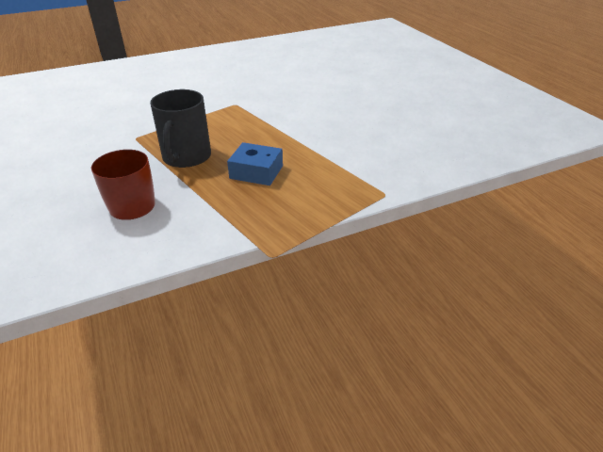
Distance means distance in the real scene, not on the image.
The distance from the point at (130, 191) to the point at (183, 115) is 15.9 centimetres.
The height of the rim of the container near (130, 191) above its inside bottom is 7.2 centimetres.
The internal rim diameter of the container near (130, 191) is 7.5 centimetres.
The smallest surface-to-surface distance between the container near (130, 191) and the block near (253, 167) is 11.8 centimetres.
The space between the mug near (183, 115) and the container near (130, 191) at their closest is 4.5 centimetres.
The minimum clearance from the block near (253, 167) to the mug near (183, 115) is 6.0 centimetres.
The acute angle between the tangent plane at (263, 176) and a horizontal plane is 90 deg.
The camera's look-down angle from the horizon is 39 deg.
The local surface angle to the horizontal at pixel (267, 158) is 1 deg.
